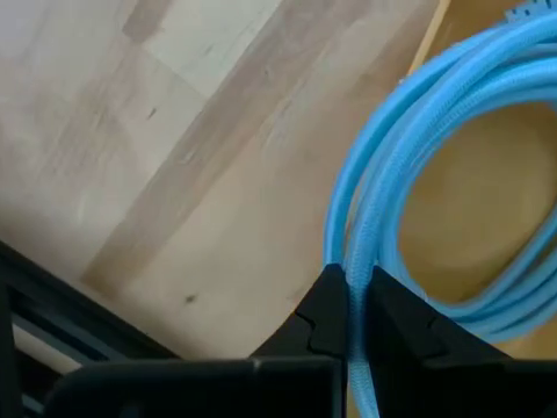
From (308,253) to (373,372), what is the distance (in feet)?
0.387

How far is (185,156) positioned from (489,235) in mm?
157

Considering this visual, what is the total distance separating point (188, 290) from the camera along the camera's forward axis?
0.217 m

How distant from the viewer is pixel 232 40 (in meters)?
0.174

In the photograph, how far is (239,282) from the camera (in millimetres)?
212

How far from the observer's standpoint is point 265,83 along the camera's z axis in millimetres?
178

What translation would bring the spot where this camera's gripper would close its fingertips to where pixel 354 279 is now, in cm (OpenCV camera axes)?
(-0.2, -0.3, -1.6)

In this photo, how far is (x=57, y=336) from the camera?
8.38 inches

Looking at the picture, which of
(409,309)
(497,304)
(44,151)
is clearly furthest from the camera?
(44,151)

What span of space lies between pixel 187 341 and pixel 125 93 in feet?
0.464

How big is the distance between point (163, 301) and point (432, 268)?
0.150m

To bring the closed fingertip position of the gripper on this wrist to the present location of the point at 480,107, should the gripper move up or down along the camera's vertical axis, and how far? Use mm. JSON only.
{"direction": "up", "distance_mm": 47}

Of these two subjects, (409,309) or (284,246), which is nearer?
(409,309)

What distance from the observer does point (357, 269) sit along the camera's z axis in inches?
3.62

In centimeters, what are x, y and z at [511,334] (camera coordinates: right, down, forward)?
(11.2, 6.1, 16.8)

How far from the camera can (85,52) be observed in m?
0.184

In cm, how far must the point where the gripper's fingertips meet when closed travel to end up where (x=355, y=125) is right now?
9.4

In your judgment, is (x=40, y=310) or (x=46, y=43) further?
(x=40, y=310)

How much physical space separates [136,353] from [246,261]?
0.261 feet

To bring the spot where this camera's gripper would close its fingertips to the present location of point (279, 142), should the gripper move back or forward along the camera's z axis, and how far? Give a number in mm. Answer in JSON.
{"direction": "forward", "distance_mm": 78}

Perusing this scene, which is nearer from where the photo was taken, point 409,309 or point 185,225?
point 409,309

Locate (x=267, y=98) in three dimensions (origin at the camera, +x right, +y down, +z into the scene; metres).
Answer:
(-0.005, -0.052, 0.180)

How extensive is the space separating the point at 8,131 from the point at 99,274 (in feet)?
0.279

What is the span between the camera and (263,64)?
0.575 ft

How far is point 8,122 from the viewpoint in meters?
0.199

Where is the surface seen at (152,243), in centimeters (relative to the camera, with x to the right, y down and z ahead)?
(-6.7, 1.9, 21.1)

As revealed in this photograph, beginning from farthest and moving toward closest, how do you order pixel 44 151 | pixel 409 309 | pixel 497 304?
pixel 44 151 → pixel 497 304 → pixel 409 309
